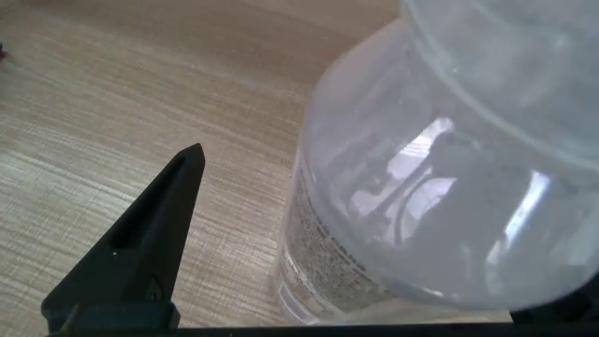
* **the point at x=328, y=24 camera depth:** 11.6 inches
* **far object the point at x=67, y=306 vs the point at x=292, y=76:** The point at x=292, y=76
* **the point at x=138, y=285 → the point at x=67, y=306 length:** 0.5 inches
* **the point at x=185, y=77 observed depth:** 9.6 inches
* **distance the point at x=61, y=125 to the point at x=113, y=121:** 1.3 inches
